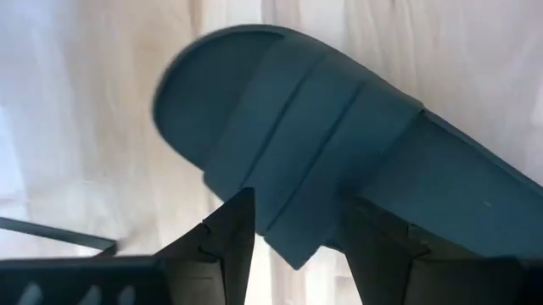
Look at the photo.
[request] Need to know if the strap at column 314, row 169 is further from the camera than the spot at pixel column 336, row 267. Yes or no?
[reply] no
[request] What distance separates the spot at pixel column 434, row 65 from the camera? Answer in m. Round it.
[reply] 0.15 m
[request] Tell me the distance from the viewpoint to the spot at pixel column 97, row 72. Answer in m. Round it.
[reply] 0.21 m
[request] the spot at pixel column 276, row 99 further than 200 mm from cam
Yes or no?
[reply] no
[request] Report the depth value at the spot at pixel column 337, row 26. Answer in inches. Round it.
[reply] 6 in
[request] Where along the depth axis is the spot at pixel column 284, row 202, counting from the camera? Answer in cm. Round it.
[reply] 13 cm
